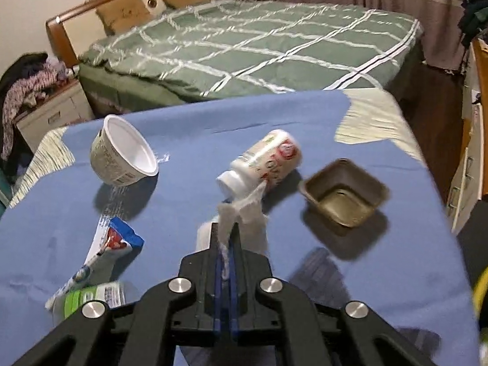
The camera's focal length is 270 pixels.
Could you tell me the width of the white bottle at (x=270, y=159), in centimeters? I'd estimate 4.4 centimeters.
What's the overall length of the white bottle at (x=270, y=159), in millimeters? Around 90 millimeters long.
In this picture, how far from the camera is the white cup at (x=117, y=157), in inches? That's 11.2 inches.
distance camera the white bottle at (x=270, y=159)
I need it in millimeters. 264 millimeters or so.
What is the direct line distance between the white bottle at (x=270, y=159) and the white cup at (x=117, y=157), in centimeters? Close to 16.3 centimeters.
